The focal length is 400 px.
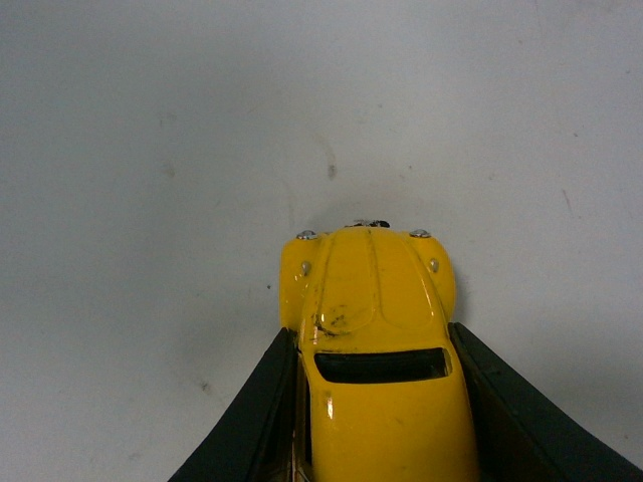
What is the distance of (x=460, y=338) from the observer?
0.088 metres

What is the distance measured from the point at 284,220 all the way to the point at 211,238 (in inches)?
0.93

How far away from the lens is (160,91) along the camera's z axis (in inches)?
5.49

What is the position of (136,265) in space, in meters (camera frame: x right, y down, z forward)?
(-0.056, 0.006, 0.120)

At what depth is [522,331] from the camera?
0.123 metres

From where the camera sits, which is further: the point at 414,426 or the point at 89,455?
the point at 89,455

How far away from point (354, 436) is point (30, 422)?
91mm

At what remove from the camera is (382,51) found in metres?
0.150

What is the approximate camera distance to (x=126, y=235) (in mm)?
123

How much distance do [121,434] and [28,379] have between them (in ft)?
0.101

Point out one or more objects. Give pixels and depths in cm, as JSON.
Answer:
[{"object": "toy", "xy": [374, 350], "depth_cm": 8.4}]

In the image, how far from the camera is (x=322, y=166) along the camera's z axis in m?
0.135

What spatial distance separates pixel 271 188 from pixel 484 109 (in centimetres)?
8.3

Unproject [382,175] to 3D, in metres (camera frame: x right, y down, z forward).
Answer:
(0.020, -0.024, 0.136)

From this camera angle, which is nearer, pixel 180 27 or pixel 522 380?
pixel 522 380

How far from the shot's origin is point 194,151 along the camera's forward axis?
0.133 metres

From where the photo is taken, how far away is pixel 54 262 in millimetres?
120

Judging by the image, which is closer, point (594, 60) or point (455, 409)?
point (455, 409)
